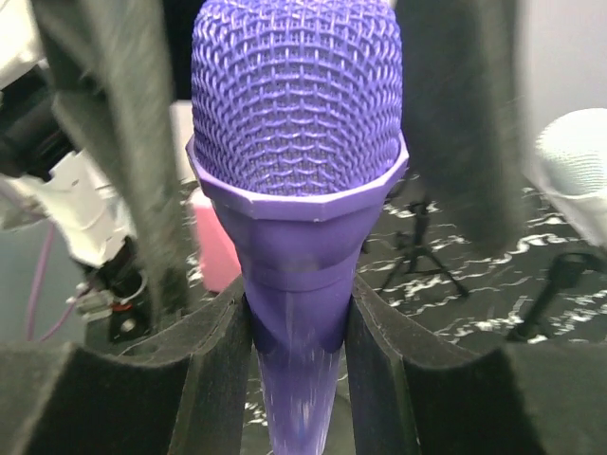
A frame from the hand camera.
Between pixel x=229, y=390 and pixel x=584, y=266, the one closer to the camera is pixel x=229, y=390.
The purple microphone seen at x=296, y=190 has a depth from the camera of 3.1 inches.
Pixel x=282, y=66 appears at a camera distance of 2.6 inches.
